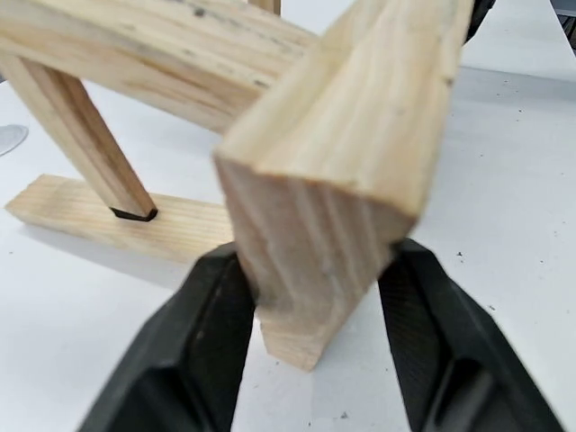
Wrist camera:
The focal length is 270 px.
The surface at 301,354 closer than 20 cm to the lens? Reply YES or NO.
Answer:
YES
